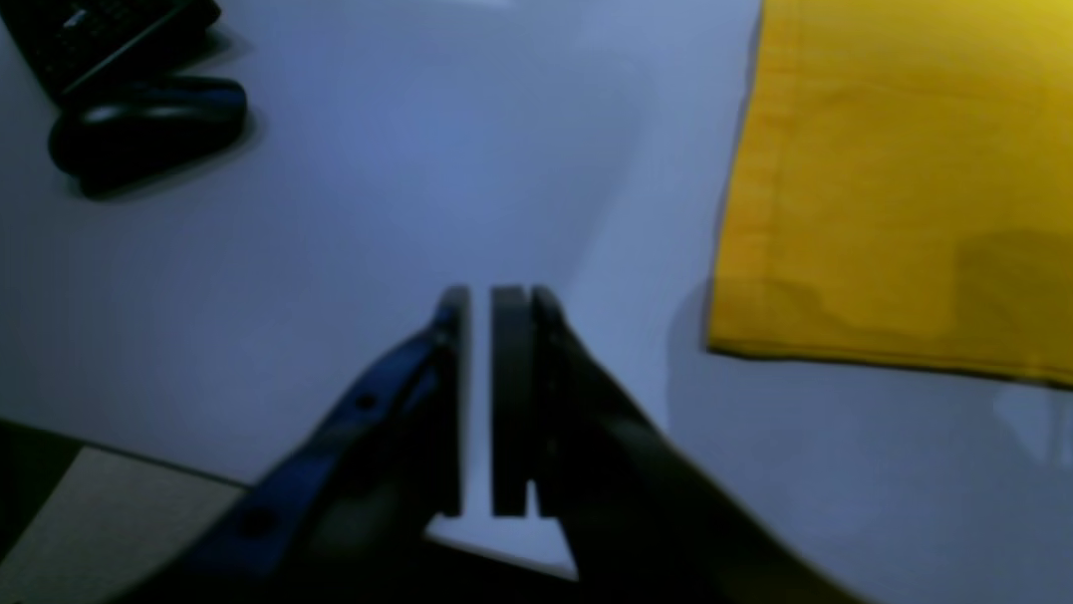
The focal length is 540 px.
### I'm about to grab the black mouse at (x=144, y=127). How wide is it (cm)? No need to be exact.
5

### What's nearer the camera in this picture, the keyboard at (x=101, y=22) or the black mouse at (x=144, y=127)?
black mouse

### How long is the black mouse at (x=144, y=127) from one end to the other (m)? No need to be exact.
0.11

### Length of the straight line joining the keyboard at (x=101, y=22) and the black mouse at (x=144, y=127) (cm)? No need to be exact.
17

